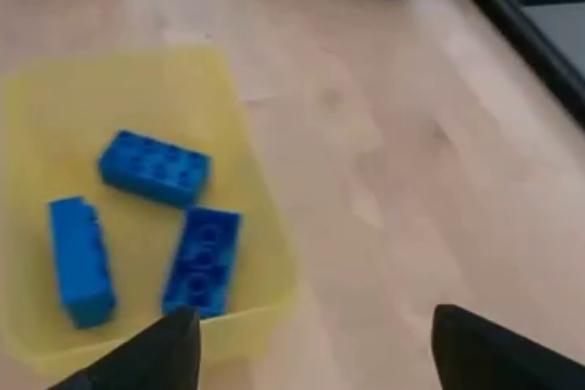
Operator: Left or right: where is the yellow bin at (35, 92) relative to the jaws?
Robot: left
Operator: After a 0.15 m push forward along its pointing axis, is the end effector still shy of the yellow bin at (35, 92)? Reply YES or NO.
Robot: YES
